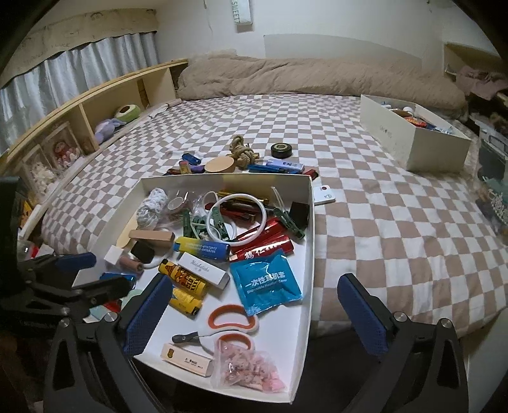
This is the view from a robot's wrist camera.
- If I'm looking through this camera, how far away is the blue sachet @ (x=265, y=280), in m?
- Maybe 0.205 meters.
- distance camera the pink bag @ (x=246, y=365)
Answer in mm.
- Maybe 140 millimeters.
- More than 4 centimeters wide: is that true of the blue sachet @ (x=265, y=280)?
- Yep.
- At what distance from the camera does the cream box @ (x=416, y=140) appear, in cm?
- Roughly 30.0 centimeters from the viewpoint.
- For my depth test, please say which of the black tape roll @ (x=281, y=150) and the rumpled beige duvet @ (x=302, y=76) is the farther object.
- The rumpled beige duvet is the more distant one.
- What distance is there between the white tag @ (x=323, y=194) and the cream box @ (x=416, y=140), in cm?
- Looks like 27.9 centimeters.
